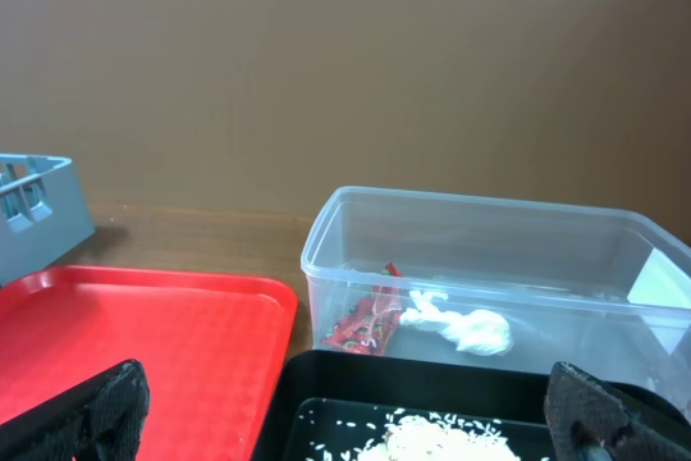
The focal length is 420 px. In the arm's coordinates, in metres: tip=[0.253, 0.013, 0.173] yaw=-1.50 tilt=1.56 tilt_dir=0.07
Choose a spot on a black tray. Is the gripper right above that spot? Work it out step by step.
Black tray: at (334, 384)
Where the gripper would land: below the picture
Error right in the picture: about -0.004 m
Error up in the picture: about 0.166 m
Picture right, in the arm's axes = (cos(yaw), sin(yaw)) = (cos(-1.50), sin(-1.50)) = (0.071, -0.997)
Picture up, in the arm's axes = (-sin(yaw), cos(yaw)) = (0.997, 0.071)
Move = error right * picture right + error up * picture up = -0.004 * (0.071, -0.997) + 0.166 * (0.997, 0.071) = (0.165, 0.016) m
New position = tip + move = (0.253, 0.013) + (0.165, 0.016) = (0.418, 0.029) m
Distance to move = sqrt(0.165^2 + 0.016^2) = 0.166 m
Lined up (within 0.02 m)? 0.166 >= 0.02, so no
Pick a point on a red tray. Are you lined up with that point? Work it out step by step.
Red tray: at (76, 319)
Where the gripper would land: below the picture
Error right in the picture: about -0.253 m
Error up in the picture: about 0.246 m
Picture right, in the arm's axes = (cos(yaw), sin(yaw)) = (cos(-1.50), sin(-1.50)) = (0.071, -0.997)
Picture up, in the arm's axes = (-sin(yaw), cos(yaw)) = (0.997, 0.071)
Move = error right * picture right + error up * picture up = -0.253 * (0.071, -0.997) + 0.246 * (0.997, 0.071) = (0.227, 0.270) m
New position = tip + move = (0.253, 0.013) + (0.227, 0.270) = (0.480, 0.283) m
Distance to move = sqrt(0.227^2 + 0.270^2) = 0.353 m
Lined up (within 0.02 m)? 0.353 >= 0.02, so no
